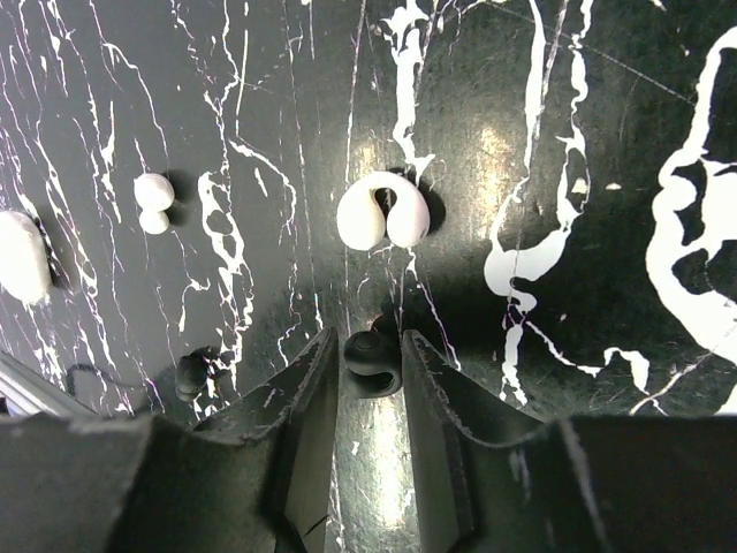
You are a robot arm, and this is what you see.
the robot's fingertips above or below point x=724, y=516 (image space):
Above.
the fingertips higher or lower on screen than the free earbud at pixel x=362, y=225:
Lower.
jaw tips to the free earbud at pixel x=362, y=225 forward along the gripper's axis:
1.8 centimetres.
